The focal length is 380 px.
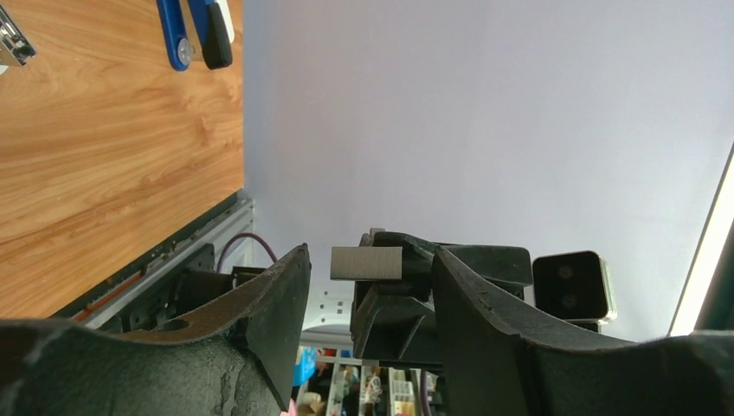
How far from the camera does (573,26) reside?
65.1 centimetres

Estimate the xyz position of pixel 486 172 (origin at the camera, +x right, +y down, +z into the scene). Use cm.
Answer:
(21.8, -7.5, 72.3)

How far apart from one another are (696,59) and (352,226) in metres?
0.693

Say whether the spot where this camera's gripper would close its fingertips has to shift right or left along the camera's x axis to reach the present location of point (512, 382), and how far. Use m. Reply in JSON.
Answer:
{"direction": "right", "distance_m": 0.025}

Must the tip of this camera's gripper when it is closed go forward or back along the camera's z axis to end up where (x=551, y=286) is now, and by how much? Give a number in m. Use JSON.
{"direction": "forward", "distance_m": 0.087}

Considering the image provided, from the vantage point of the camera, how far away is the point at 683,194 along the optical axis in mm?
725

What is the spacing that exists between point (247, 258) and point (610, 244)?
2.400ft

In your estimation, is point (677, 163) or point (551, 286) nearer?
point (551, 286)

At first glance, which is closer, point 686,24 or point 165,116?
point 165,116

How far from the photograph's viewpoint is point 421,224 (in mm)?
753

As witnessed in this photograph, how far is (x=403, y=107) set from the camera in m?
0.694

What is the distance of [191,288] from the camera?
450 mm

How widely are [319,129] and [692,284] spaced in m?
0.810

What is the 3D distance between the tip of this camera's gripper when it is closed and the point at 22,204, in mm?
255

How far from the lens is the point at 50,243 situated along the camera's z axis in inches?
10.76

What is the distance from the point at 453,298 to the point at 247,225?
65.9 cm

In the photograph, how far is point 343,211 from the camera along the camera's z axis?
0.749m

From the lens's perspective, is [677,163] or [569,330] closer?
[569,330]

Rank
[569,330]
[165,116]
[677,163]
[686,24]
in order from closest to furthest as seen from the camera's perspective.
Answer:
1. [569,330]
2. [165,116]
3. [686,24]
4. [677,163]

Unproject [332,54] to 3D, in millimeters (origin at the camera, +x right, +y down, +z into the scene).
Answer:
(-74, -282, 669)

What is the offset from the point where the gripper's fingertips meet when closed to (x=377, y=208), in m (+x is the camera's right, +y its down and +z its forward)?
(0.009, -0.024, 0.597)

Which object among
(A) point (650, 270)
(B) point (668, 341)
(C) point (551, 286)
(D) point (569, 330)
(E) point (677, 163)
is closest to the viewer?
(B) point (668, 341)

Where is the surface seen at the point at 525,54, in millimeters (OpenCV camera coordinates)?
(272, -282, 665)

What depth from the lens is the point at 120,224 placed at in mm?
350

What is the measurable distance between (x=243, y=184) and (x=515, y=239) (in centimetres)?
55.3

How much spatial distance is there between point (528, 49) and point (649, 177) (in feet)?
1.128

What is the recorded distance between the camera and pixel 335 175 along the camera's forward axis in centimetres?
72.9
